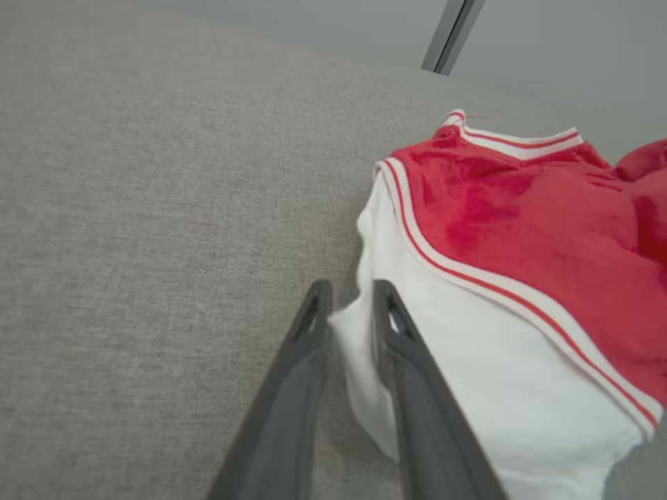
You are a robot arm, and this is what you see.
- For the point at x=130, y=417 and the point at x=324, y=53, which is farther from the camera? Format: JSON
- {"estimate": "point at x=324, y=53"}
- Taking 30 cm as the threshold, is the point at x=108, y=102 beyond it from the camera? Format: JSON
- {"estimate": false}
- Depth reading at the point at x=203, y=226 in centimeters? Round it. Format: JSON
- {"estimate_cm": 16}
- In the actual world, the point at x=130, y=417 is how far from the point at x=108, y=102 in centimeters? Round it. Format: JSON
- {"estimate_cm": 17}
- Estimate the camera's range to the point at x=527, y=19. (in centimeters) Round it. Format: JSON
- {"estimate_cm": 58}
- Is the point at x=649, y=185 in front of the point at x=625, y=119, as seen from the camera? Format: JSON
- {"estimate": true}
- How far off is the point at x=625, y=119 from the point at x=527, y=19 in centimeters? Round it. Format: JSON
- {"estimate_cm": 41}
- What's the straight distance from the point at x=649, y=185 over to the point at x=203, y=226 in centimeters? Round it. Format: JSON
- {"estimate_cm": 22}
